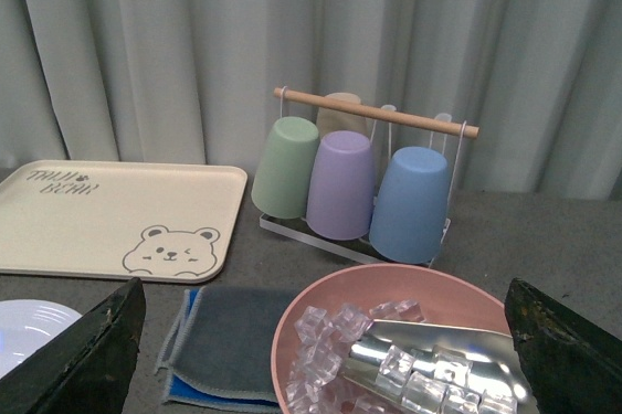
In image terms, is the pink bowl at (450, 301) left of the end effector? no
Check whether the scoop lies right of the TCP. yes
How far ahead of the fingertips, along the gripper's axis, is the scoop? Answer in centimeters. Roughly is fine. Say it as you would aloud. twelve centimetres
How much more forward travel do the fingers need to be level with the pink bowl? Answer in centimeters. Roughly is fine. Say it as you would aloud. twenty centimetres
